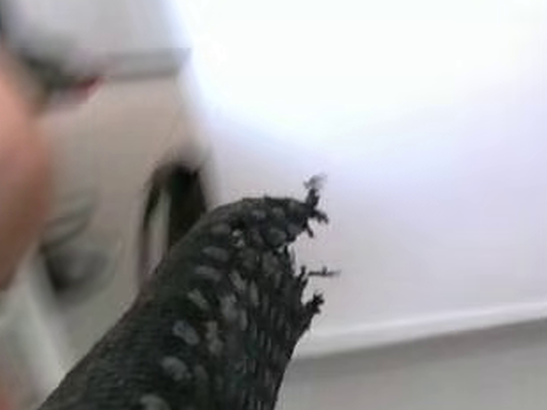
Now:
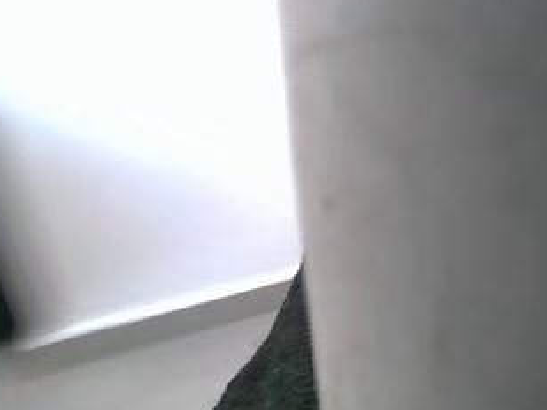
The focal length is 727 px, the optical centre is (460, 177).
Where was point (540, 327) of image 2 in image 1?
out of view
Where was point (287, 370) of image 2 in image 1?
on the gripper
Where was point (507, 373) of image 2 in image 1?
out of view
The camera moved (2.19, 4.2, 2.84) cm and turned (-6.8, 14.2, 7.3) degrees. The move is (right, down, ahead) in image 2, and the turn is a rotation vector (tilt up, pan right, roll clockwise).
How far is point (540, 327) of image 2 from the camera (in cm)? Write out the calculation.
Match in image 1: out of view, so can't triangulate
Depth ≈ 6.1 cm
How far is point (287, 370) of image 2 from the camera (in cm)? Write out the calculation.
Match in image 1: it moves with the camera, so can't triangulate
Depth ≈ 7.9 cm
